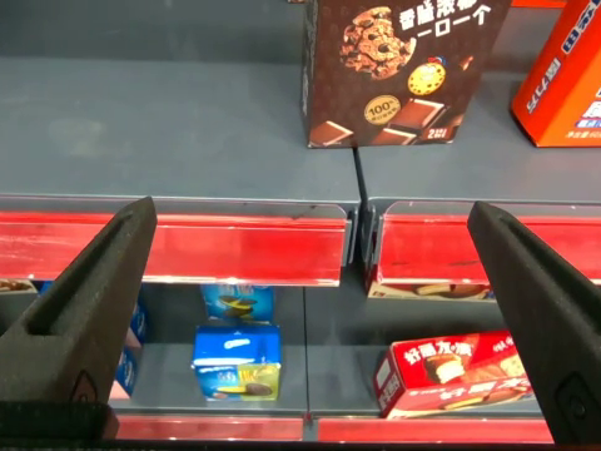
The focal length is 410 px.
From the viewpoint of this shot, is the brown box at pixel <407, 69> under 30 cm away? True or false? True.
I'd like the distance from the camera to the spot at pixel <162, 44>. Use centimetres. Roughly 32.0 cm.
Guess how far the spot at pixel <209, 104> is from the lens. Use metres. Roughly 0.273 m.
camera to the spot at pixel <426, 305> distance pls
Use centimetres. Roughly 65.3 cm.
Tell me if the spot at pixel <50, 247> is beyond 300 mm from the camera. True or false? False.
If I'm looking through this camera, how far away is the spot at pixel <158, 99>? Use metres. Roughly 0.274 m.
